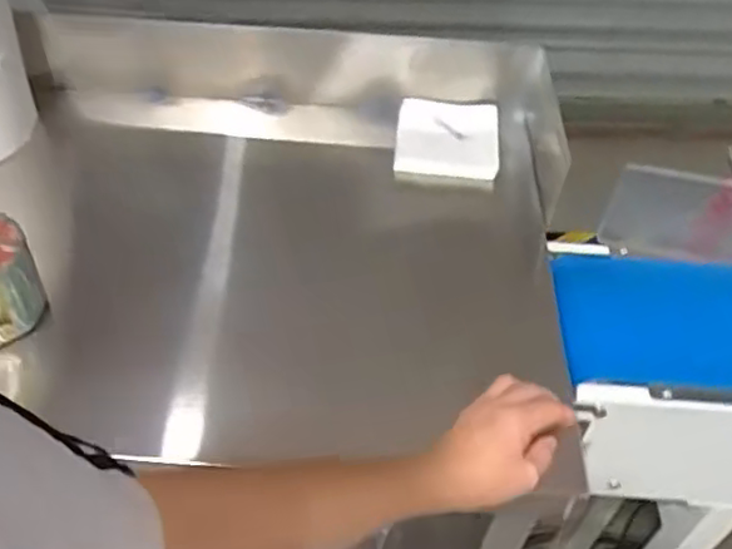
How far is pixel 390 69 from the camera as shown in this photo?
3.132 ft

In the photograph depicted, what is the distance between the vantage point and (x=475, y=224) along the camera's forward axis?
35.76 inches

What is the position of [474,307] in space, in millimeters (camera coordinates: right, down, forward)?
(148, 46, 1061)

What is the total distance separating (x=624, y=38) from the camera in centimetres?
223.5

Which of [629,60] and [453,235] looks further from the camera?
[629,60]

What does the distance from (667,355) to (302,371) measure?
505 mm

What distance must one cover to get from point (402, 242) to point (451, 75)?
0.219 metres

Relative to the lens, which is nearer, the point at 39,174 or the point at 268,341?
the point at 39,174

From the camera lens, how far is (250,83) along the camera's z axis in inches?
36.88

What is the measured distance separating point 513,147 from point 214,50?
0.391 meters

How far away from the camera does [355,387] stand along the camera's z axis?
118.1 cm

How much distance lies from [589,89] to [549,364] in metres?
1.541

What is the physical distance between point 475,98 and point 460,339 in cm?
34.7

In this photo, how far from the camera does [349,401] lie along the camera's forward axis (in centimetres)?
119.8

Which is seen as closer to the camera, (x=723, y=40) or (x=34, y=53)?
(x=34, y=53)

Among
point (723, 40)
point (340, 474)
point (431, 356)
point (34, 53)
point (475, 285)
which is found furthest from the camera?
point (723, 40)

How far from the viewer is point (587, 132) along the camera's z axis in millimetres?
2620

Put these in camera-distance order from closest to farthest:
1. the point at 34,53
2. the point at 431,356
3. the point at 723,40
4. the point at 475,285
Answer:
the point at 34,53, the point at 475,285, the point at 431,356, the point at 723,40

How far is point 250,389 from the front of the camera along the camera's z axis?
1.172 meters

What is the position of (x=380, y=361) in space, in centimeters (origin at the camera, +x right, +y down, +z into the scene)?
(2.1, 13.0, 114.3)

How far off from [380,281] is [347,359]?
0.180 metres

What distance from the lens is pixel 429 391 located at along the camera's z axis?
3.895 feet

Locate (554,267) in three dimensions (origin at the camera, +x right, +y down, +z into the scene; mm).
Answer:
(205, -7, 847)
